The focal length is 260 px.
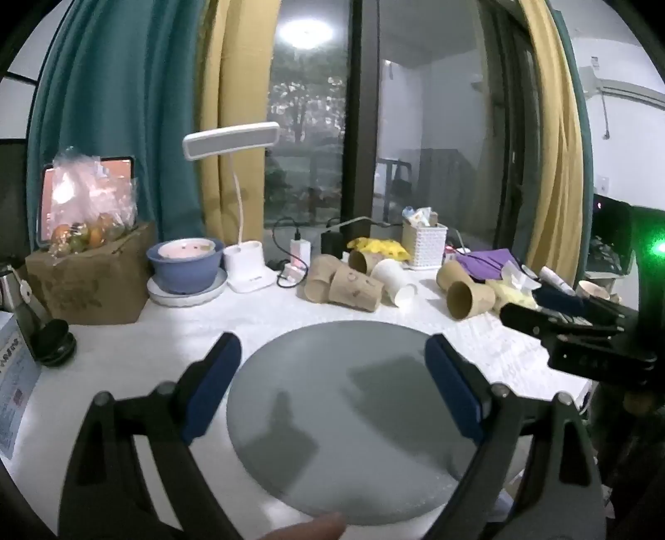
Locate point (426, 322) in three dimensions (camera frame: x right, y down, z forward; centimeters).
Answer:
(17.0, 9.6, 42.5)

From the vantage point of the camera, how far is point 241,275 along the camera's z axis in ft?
1.664

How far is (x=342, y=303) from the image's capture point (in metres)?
0.469

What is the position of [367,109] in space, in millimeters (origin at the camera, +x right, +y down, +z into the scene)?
(96, -424, 580)

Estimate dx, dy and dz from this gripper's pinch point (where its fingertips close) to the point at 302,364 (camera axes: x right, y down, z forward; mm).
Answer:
(-36, 88, 184)

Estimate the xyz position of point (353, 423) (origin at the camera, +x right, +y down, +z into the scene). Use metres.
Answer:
(0.024, 0.165, 0.237)

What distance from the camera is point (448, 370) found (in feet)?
0.267

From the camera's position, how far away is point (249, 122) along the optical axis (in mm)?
408

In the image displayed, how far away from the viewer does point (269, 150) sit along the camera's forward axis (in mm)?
595

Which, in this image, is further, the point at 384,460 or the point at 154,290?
the point at 154,290

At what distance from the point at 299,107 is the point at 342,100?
12.7 centimetres

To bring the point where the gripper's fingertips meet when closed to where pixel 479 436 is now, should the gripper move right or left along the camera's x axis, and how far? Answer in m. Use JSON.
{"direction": "right", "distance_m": 0.046}

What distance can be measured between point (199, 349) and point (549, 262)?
1.412 metres

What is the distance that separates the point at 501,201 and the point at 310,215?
1003 millimetres

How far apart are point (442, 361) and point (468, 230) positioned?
1112mm

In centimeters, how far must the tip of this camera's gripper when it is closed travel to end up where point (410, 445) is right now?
18.3

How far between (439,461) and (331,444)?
0.365ft

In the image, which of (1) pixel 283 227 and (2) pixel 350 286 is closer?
(2) pixel 350 286

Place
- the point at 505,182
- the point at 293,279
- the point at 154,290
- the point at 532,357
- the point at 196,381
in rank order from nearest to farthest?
the point at 196,381 < the point at 532,357 < the point at 154,290 < the point at 293,279 < the point at 505,182

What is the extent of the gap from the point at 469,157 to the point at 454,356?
1.039 metres

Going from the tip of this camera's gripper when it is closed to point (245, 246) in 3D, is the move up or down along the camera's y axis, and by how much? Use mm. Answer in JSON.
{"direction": "up", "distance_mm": 81}

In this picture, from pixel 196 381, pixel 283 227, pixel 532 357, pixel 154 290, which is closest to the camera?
pixel 196 381

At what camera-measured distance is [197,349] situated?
12.62 inches

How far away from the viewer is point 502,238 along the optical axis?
111.3cm

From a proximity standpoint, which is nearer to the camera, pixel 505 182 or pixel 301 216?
pixel 301 216

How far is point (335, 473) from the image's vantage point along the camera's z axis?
179mm

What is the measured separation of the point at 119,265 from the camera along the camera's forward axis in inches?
11.66
